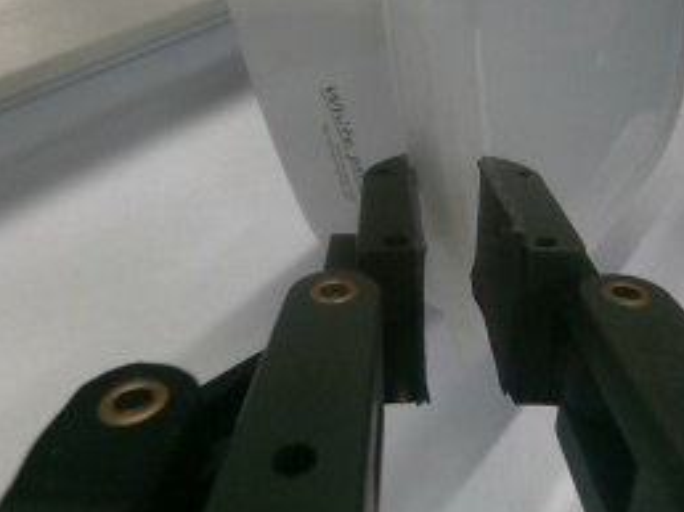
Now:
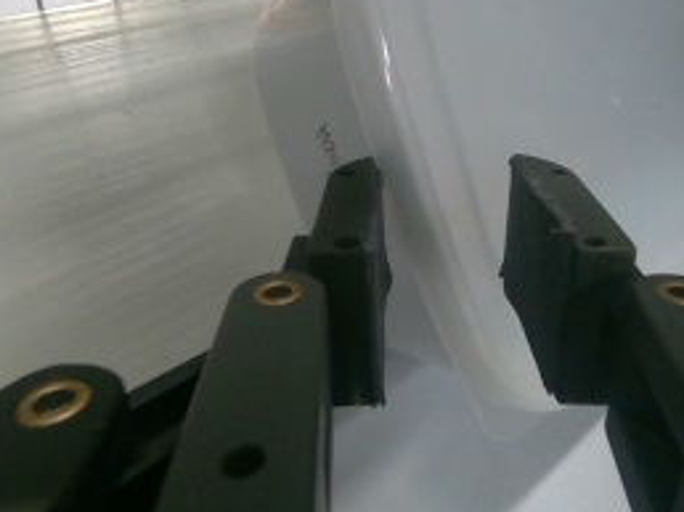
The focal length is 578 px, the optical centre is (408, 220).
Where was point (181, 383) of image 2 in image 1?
on the gripper
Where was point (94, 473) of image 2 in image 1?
on the gripper
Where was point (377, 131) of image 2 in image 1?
moved
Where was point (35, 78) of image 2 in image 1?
out of view
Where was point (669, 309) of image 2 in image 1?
on the gripper
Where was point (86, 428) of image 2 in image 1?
on the gripper
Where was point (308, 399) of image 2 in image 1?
on the gripper
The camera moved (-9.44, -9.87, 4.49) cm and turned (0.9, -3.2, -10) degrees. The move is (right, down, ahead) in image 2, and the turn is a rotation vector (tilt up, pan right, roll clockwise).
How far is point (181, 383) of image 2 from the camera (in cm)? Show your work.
Same point in image 1: it moves with the camera, so can't triangulate
Estimated depth ≈ 6.8 cm
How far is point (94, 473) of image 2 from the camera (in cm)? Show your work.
Same point in image 1: it moves with the camera, so can't triangulate
Estimated depth ≈ 5.1 cm
